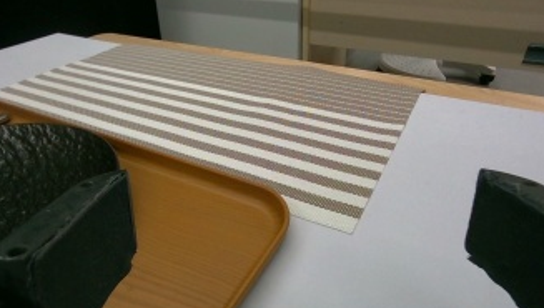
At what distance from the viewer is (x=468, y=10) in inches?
47.96

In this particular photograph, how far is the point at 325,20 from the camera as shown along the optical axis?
146.0cm

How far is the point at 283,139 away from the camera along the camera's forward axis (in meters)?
0.319

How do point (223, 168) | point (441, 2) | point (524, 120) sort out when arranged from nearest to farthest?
1. point (223, 168)
2. point (524, 120)
3. point (441, 2)

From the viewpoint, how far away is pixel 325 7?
1.432 metres

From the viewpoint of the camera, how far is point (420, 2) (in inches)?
49.99

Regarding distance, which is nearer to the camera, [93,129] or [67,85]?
[93,129]

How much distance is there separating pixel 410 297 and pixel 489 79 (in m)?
2.024

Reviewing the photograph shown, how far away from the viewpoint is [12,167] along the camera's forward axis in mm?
263

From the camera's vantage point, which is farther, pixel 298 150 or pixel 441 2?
pixel 441 2

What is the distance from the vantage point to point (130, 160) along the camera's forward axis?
0.954ft

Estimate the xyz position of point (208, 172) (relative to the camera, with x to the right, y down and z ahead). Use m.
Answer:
(-0.046, 0.013, 0.261)

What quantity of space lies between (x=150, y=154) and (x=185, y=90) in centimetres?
14.8

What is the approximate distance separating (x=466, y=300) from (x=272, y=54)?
59.96 inches

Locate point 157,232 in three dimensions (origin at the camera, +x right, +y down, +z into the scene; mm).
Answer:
(-71, 49, 224)

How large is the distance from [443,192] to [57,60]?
530 millimetres

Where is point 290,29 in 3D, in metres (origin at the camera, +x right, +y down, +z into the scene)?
(0.076, -0.521, 1.514)

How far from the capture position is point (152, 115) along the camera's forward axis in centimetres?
36.4

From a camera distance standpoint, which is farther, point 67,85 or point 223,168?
point 67,85

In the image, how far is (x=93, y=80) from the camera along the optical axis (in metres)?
0.446

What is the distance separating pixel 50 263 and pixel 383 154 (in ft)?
0.883

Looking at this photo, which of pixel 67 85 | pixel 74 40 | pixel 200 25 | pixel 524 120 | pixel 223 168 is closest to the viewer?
pixel 223 168

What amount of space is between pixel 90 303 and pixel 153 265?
5.43 inches
